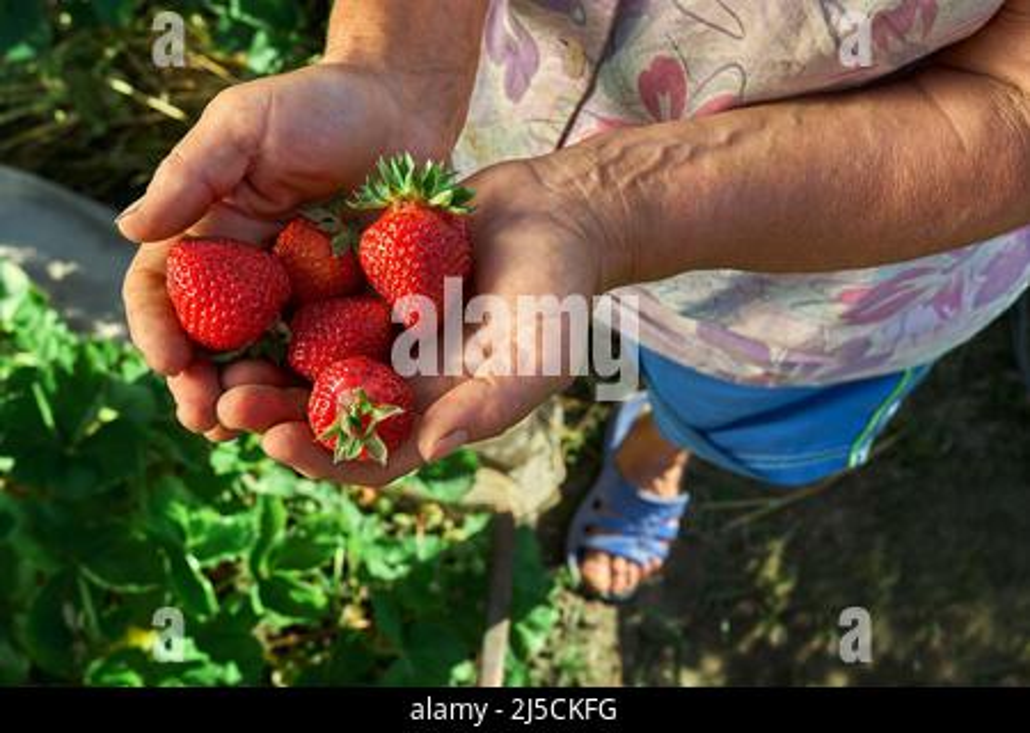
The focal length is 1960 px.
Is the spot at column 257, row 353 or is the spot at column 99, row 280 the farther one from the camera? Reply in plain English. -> The spot at column 99, row 280 is further away.
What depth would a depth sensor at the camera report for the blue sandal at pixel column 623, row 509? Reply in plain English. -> Depth: 2.00m.
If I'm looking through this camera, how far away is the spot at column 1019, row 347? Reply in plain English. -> The spot at column 1019, row 347 sits about 2.15m away.
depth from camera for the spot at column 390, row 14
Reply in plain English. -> Close to 1.28m.
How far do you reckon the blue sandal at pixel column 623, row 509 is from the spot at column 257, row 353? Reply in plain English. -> About 0.83m apart.
